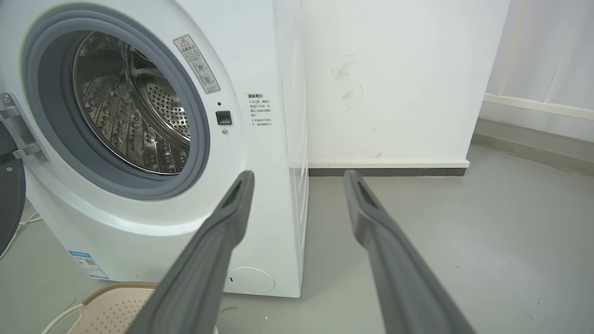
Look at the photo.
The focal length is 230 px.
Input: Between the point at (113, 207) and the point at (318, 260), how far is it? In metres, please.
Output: Roughly 0.542 metres
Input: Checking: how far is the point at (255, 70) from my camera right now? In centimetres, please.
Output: Roughly 30.3 centimetres
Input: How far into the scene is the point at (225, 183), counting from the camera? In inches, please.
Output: Roughly 16.8 inches
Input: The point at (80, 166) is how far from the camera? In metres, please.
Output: Roughly 0.448 metres
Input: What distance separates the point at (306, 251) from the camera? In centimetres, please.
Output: Roughly 71.6 centimetres
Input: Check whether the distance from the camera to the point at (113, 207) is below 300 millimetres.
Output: No
